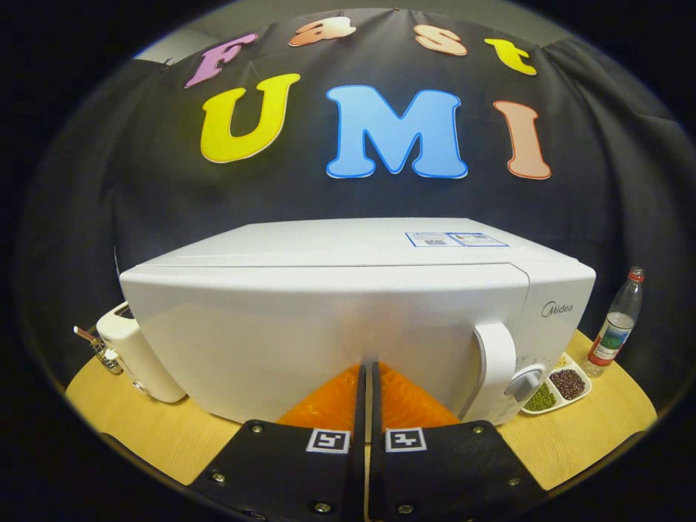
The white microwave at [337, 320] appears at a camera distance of 12.5 centimeters.
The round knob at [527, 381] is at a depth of 12.5 centimeters.
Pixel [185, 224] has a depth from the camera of 58.2 centimeters.
